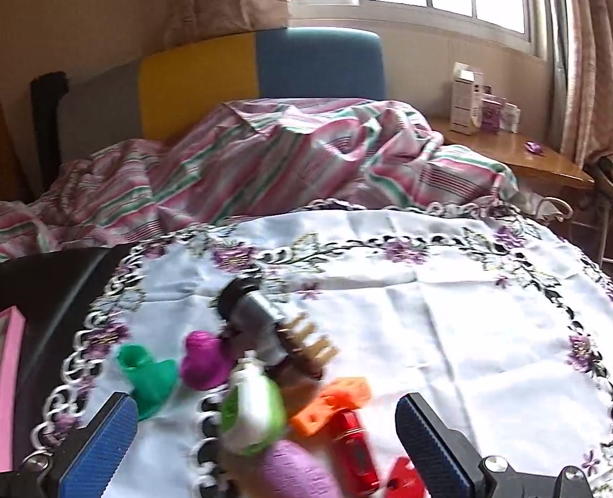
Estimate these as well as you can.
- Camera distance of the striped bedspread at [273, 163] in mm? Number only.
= 619
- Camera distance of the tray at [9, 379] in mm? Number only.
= 234
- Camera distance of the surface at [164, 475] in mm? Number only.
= 195
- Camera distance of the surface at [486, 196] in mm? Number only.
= 516
